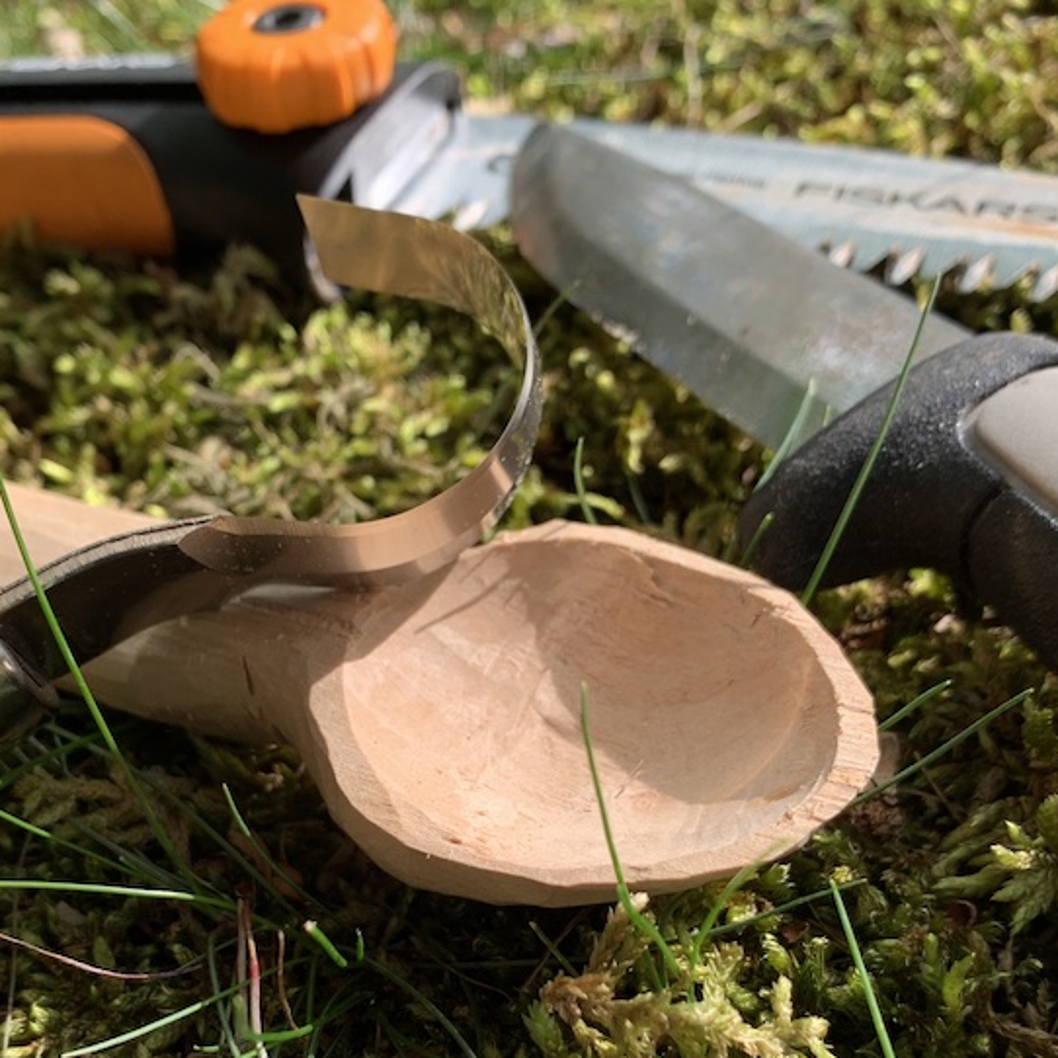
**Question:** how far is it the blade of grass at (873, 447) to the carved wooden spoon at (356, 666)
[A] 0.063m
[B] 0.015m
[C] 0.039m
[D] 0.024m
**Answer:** A

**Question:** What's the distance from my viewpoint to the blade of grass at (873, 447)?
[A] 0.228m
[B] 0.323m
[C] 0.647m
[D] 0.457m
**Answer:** A

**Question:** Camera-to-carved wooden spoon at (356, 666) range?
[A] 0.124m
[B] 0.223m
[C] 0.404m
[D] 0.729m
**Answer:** B

